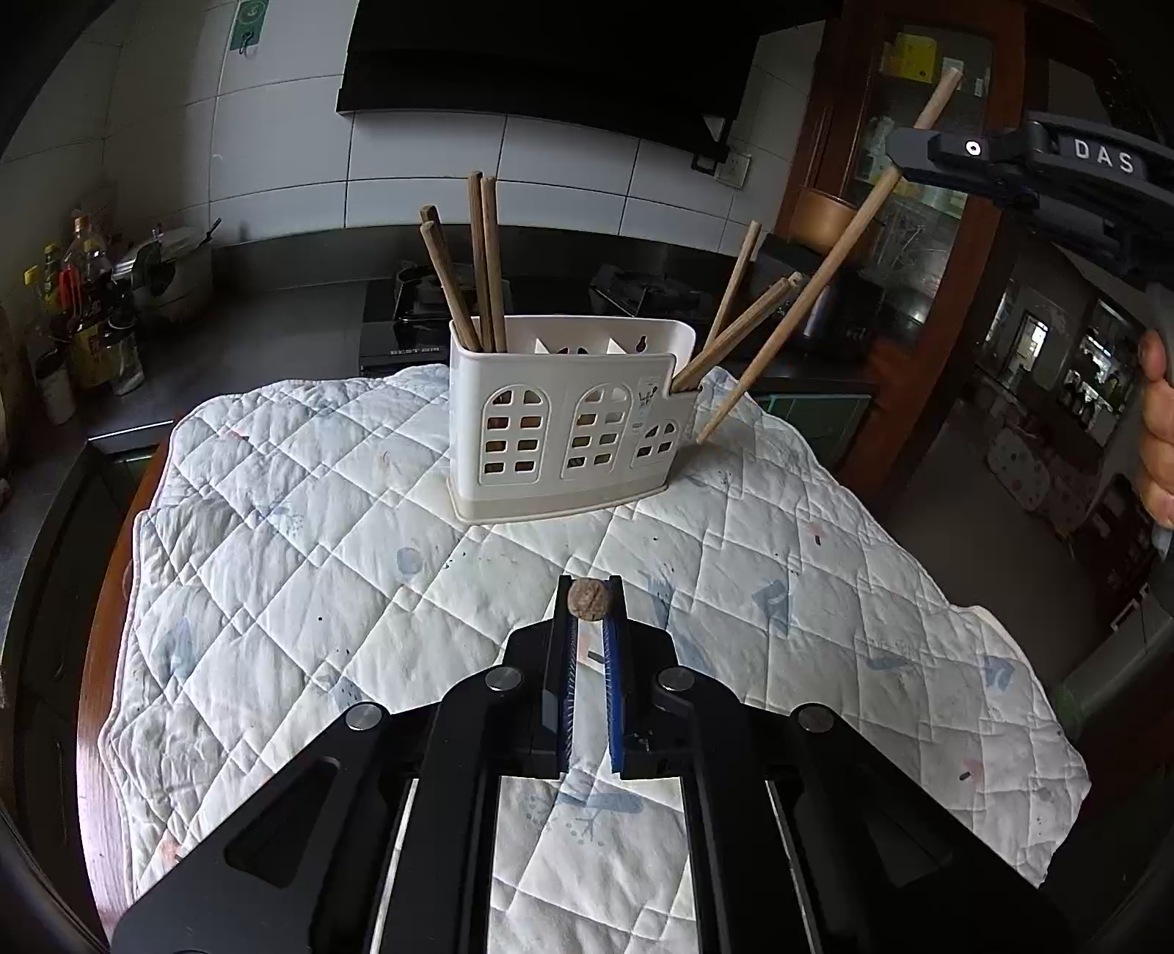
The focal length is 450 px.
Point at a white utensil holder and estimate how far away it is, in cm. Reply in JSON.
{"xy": [572, 422], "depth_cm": 31.4}
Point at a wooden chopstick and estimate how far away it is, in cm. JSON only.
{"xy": [438, 249], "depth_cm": 19.1}
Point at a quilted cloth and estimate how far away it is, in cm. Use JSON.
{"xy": [312, 574], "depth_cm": 27.1}
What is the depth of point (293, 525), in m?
0.298
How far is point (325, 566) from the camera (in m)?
0.280
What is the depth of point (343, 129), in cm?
61.4
